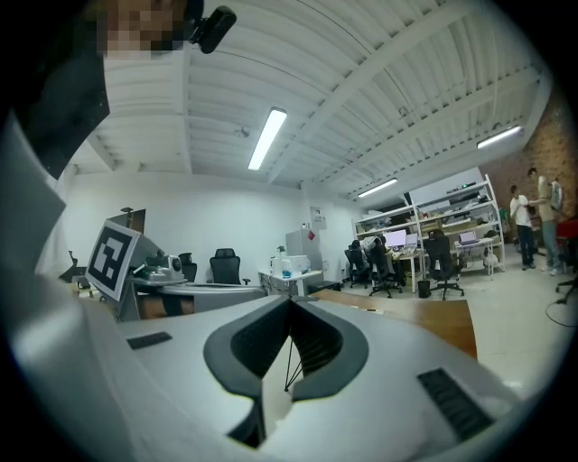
<question>Does pixel (179, 185) or pixel (280, 115) sit farther from the camera?</question>
<answer>pixel (179, 185)</answer>
<question>Which is closer to where the photo was taken from, pixel (396, 308) or pixel (304, 152)?</question>
<answer>pixel (396, 308)</answer>
<question>Which one is farther, camera-wise: pixel (348, 107) or pixel (375, 161)?</question>
<answer>pixel (375, 161)</answer>
